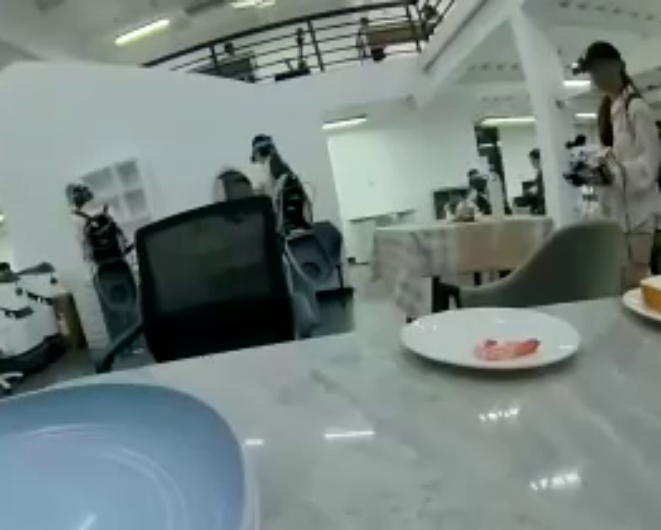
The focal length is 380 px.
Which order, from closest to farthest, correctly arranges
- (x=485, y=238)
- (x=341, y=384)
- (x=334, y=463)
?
(x=334, y=463) < (x=341, y=384) < (x=485, y=238)

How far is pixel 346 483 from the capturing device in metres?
0.180

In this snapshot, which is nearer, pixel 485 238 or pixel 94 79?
pixel 485 238

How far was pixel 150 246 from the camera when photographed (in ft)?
3.849

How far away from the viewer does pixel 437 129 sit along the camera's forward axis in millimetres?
6558

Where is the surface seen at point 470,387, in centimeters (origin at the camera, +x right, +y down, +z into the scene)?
(10.2, 8.1, 27.5)

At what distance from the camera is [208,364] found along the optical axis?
14.94 inches

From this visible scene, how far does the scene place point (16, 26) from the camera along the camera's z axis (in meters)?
4.569

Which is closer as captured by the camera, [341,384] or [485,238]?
[341,384]

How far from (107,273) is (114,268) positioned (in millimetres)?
75

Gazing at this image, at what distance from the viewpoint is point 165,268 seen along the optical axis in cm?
114.9

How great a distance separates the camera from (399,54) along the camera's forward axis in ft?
18.704

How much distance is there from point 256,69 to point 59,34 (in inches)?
157.50

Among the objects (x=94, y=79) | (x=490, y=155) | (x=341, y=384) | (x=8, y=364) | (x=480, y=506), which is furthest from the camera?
(x=490, y=155)

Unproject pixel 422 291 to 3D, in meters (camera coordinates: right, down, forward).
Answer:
(0.397, 0.106, 1.754)

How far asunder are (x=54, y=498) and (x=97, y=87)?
461.3 centimetres

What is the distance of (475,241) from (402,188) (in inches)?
193.94

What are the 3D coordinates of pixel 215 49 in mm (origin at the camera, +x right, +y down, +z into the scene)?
(-1471, -3316, 5551)

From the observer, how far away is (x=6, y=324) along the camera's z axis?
101.37 inches

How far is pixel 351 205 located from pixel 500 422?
6301 millimetres

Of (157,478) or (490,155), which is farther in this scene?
(490,155)

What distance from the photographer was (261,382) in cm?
31.9

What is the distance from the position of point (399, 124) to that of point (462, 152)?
109.9 centimetres
